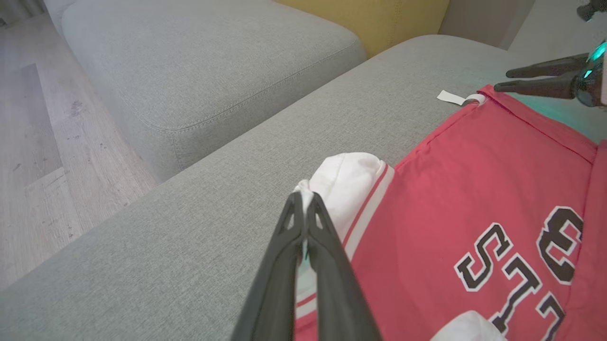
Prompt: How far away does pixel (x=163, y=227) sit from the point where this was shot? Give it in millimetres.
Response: 221 millimetres

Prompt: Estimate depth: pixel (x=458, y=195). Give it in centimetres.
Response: 21.1 centimetres

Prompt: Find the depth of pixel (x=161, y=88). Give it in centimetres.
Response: 41.0 centimetres

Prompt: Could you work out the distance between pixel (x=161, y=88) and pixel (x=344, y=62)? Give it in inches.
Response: 15.3 inches

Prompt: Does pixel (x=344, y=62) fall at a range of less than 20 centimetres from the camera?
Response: no

